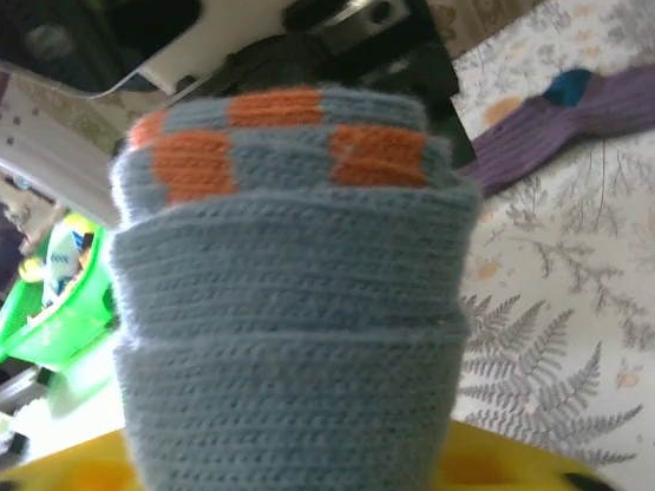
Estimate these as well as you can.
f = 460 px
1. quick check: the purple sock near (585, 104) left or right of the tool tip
right
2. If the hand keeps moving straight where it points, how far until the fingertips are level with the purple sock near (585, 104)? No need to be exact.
34 cm
